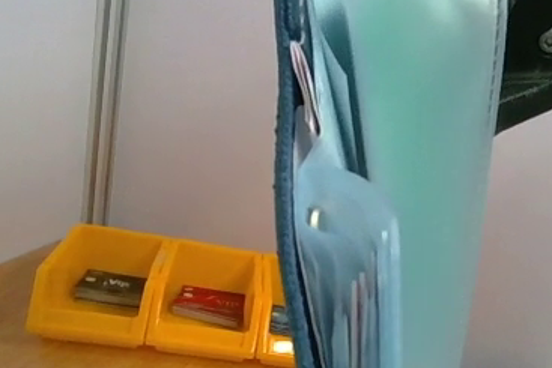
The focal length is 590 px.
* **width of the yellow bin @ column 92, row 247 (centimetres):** 12.4
